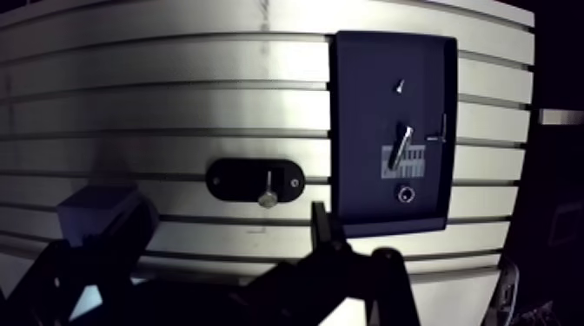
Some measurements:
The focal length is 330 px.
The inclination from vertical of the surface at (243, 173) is 70°.
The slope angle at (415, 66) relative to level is 1°.
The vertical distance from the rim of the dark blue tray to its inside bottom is 2.4 centimeters.
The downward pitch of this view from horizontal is 75°.
